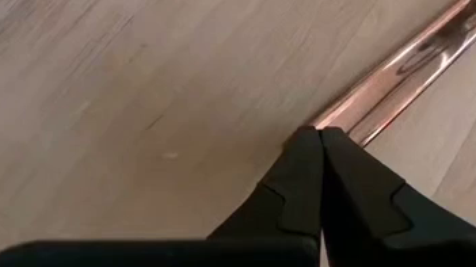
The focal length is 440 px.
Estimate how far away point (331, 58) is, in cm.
11.3
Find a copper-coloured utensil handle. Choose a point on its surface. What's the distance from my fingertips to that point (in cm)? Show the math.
Where the fingertips would meet: pixel (319, 151), depth ≈ 11.0 cm
Copper-coloured utensil handle: pixel (391, 86), depth ≈ 11.9 cm
Forward = object depth − fingertip depth = 11.9 − 11.0 = 0.9 cm
Right of the fingertips ≈ 2.0 cm
Down from the fingertips ≈ -1.6 cm
Distance = √(forward² + right² + down²) = √(0.9² + 2.0² + (-1.6)²) = 2.7 cm
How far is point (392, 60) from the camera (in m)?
0.119
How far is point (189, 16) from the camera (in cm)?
10.7
